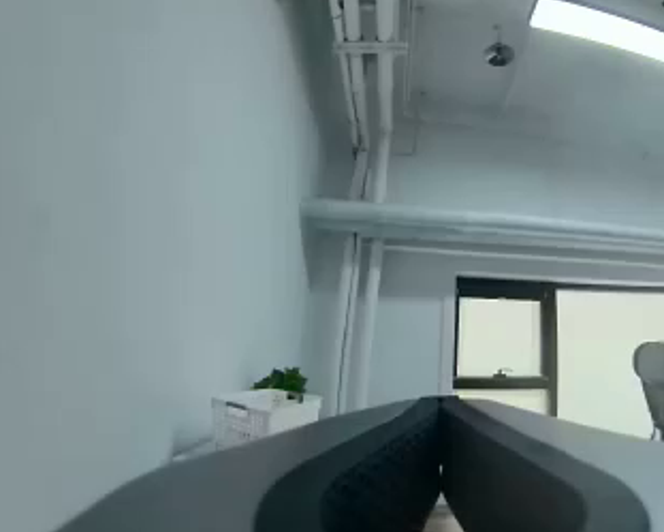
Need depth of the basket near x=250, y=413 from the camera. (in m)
It's about 1.002 m away.
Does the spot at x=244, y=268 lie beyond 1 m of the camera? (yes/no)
yes
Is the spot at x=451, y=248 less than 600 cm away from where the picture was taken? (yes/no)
yes
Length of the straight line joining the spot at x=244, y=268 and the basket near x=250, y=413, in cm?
Roughly 74.9 cm.
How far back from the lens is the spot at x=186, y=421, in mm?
Estimated at 1169 mm.
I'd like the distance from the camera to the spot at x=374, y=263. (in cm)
The depth is 235.2 cm.
